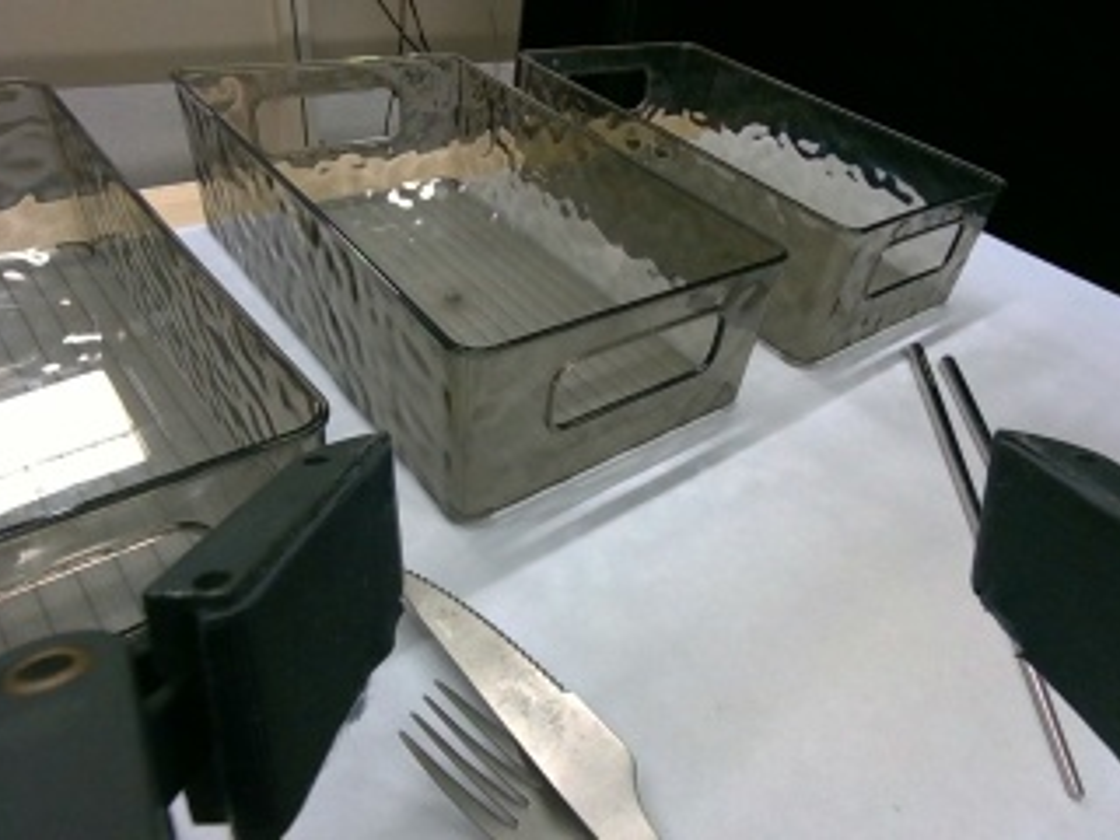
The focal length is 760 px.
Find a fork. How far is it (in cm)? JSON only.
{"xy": [509, 799], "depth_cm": 19.6}
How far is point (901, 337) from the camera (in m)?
0.422
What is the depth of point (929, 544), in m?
0.299
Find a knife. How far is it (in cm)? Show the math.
Position in the image: (582, 757)
Edges: (506, 724), (555, 684)
Size in the image = √((555 - 506)² + (724 - 684)²) = 63 px
Actual size ≈ 1.6 cm
Distance = focal length × actual size / size in the image = 760 × 1.6 / 63 = 19.3 cm
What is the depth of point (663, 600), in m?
0.257
